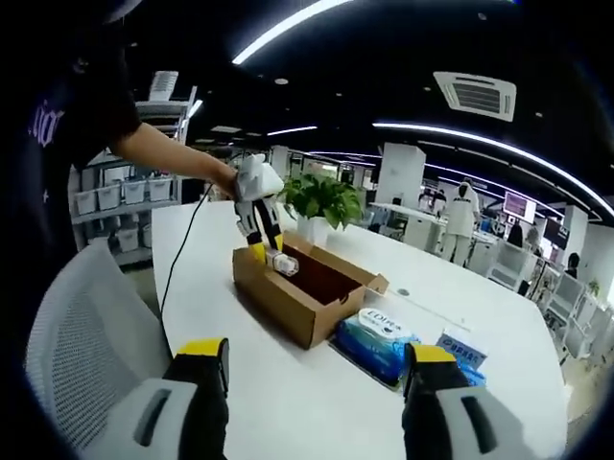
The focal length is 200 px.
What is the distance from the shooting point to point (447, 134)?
3414mm

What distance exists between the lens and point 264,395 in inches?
9.04

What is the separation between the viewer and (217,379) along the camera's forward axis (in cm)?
6.7

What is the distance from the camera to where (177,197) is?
174.1 cm

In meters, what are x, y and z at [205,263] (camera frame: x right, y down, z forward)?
(-0.348, 0.048, 0.573)

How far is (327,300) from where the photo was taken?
18.73 inches

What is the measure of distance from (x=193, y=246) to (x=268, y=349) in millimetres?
547

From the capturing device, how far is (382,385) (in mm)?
266

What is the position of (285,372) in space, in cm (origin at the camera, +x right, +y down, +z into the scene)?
(-4.9, 20.0, 27.9)

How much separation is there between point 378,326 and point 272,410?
22.0cm

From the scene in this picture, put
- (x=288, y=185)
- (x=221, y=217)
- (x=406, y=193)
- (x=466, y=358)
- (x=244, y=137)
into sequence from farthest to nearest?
(x=244, y=137) → (x=406, y=193) → (x=221, y=217) → (x=288, y=185) → (x=466, y=358)

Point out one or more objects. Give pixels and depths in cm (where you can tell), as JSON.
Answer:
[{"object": "small blue sachet", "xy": [471, 375]}, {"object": "wipes", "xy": [379, 340], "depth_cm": 29.6}, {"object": "bottle", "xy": [284, 264], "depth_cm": 35.6}, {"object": "potted green plant", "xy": [321, 201], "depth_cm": 78.9}]

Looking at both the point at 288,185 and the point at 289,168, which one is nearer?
the point at 288,185

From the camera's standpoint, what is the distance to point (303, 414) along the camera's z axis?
8.23 inches

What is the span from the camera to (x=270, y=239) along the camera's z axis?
1.332 ft

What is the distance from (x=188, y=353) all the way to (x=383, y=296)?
0.540m

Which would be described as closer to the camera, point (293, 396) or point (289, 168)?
point (293, 396)

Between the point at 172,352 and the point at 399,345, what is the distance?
1.273 feet
